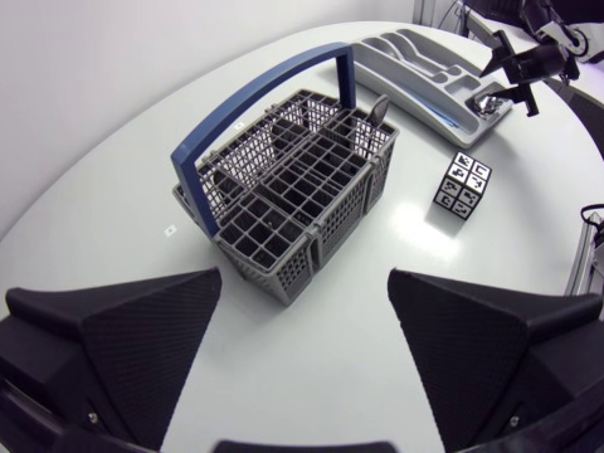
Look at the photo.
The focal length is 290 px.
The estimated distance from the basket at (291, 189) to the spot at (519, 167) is 43 cm.
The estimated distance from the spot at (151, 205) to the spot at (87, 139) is 33 cm.
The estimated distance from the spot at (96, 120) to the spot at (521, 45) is 143 cm.
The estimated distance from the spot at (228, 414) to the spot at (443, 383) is 29 cm.
